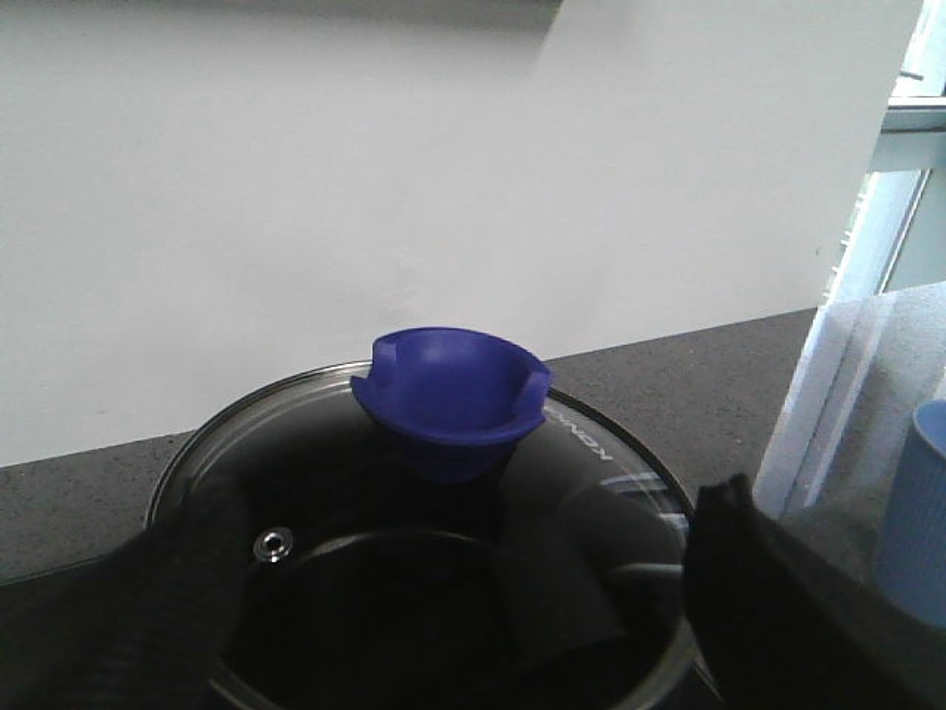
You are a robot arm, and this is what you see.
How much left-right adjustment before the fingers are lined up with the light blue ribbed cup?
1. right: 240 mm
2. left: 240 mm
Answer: 1
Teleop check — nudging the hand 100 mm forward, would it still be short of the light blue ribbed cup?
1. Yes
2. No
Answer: 1
